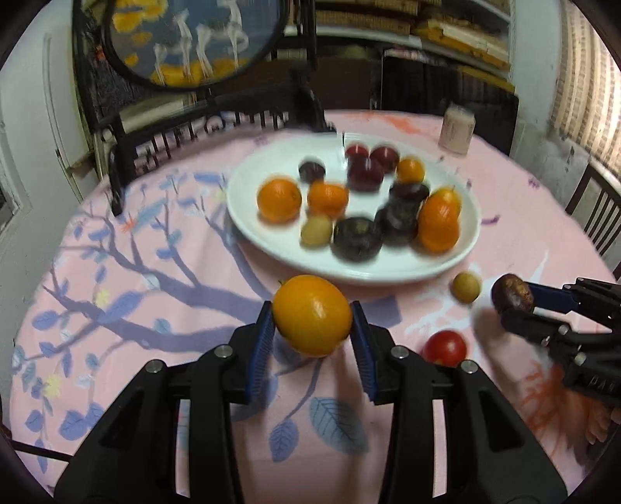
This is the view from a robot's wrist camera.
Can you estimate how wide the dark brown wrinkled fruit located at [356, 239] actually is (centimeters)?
4 cm.
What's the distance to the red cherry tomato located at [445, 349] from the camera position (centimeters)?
12 cm.
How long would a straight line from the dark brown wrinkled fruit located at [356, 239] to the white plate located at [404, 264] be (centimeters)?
5 cm.
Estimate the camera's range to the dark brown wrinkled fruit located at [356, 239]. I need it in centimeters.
17 cm.
